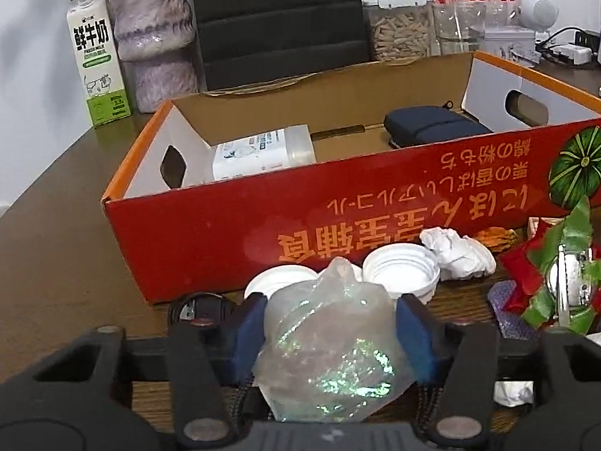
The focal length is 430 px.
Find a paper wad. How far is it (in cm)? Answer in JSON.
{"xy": [459, 255], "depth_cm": 21.2}
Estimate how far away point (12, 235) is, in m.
0.34
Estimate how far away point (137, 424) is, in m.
0.06
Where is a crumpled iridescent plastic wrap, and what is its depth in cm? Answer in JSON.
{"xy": [332, 354], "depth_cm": 13.2}
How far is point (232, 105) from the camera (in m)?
0.41
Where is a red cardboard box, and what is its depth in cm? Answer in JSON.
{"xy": [338, 221], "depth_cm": 23.1}
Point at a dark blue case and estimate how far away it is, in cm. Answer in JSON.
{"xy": [430, 128], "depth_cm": 35.3}
